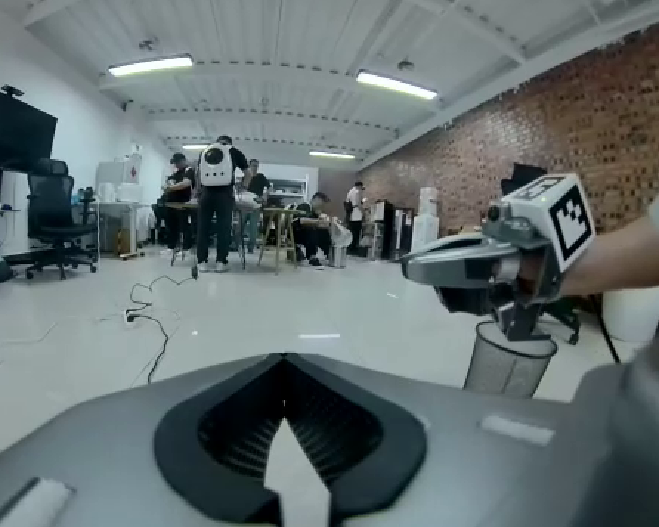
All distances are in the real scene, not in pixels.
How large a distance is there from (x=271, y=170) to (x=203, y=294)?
167.77 inches

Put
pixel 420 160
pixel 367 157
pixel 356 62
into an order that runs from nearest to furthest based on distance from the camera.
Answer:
pixel 356 62 → pixel 420 160 → pixel 367 157

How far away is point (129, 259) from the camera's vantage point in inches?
87.28

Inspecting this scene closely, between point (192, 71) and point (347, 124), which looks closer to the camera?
point (192, 71)

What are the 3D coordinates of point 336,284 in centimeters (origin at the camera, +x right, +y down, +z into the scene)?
(6.6, 20.0, 216.4)

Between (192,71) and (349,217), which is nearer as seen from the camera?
(192,71)

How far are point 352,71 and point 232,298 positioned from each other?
3.502 m

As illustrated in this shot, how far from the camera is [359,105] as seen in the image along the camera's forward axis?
11.978 ft

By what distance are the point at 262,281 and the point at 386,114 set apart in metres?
4.071

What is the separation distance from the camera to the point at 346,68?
8.615 feet

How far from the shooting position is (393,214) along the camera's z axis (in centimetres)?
431.2

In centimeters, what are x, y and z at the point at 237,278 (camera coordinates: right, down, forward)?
(-88.1, 15.1, 201.4)

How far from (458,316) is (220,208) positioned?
219.5cm

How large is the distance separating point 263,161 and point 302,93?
1.994m

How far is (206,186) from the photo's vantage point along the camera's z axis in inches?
73.27

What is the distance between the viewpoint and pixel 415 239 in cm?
355.5

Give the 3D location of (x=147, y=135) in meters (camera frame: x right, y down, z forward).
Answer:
(-3.757, -2.747, 3.278)

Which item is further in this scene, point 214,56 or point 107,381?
point 214,56

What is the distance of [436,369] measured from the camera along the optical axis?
2.762 feet

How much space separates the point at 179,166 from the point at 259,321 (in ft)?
9.362

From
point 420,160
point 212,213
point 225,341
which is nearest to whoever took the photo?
point 225,341

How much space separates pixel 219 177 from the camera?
1.826 metres

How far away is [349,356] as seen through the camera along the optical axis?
90.5cm
